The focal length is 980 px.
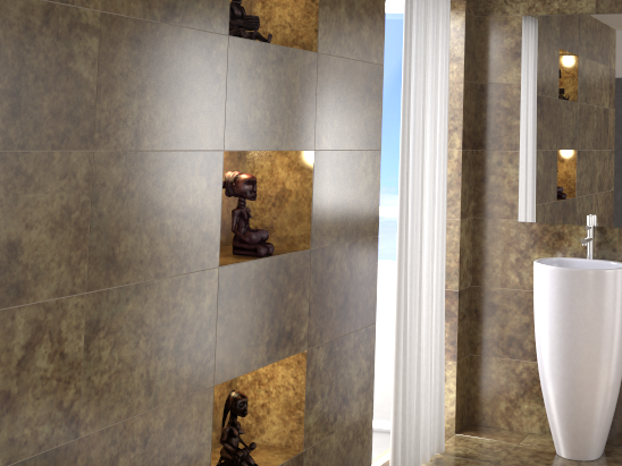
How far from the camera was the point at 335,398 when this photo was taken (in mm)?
3889

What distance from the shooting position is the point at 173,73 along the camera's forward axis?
2.82 metres

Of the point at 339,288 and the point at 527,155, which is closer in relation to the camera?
the point at 339,288

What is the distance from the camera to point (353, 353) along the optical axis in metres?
4.00

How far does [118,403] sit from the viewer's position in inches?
108

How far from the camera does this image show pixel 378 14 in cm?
399

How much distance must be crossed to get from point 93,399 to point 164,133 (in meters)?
0.72

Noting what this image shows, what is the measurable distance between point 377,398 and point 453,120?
148 cm

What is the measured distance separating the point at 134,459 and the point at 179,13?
4.04 feet

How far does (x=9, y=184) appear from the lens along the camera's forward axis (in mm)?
2329

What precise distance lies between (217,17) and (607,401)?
2750 millimetres

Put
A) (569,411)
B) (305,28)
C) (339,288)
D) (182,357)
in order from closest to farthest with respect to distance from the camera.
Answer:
1. (182,357)
2. (305,28)
3. (339,288)
4. (569,411)

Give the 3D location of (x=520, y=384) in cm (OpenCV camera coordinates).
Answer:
(108, 77, 514)

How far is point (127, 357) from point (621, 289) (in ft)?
8.61

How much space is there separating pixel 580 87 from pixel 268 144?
2.20 metres

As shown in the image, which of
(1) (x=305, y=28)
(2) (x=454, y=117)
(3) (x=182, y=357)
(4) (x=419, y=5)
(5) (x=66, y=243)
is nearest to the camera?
(5) (x=66, y=243)

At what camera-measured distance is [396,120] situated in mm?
5081

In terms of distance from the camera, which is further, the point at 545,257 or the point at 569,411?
the point at 545,257

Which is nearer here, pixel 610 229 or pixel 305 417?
pixel 305 417

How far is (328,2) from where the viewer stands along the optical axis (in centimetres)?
360

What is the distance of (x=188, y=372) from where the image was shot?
3.02 m

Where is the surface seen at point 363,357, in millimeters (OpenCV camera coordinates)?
(219, 493, 4094)

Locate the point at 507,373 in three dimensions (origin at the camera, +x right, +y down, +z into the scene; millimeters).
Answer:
(1020, 718, 5172)
